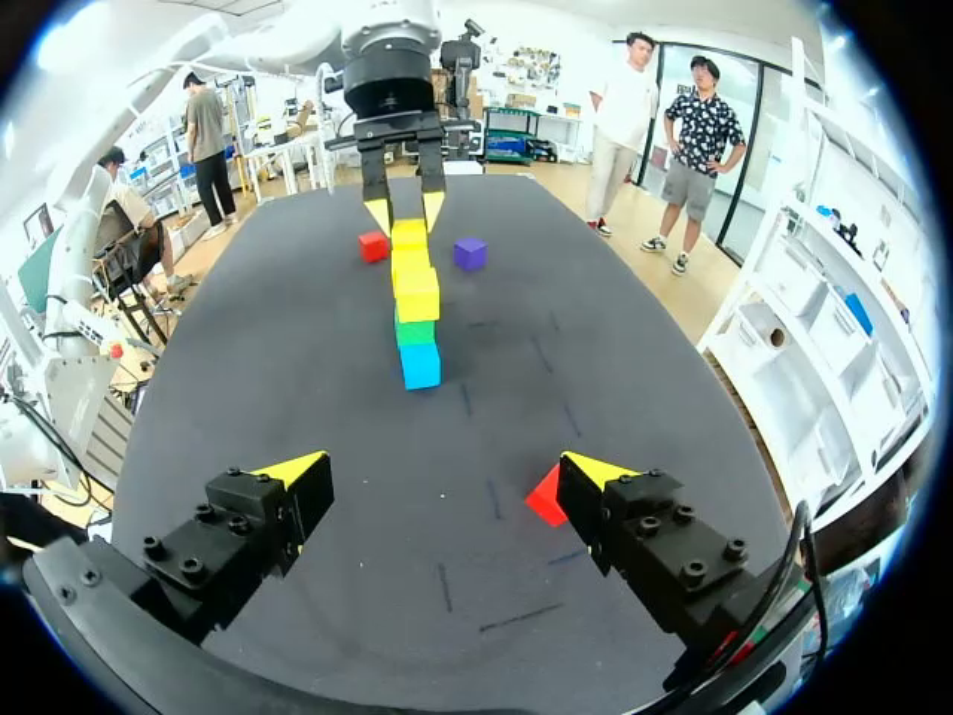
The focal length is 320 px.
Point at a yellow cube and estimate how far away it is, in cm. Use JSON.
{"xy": [414, 289], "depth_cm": 21.7}
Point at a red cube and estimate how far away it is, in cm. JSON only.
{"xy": [375, 246], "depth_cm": 39.5}
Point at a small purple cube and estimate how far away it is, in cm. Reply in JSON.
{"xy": [468, 249], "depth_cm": 37.6}
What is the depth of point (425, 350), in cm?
24.8
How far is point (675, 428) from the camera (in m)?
0.233
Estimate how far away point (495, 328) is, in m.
0.318
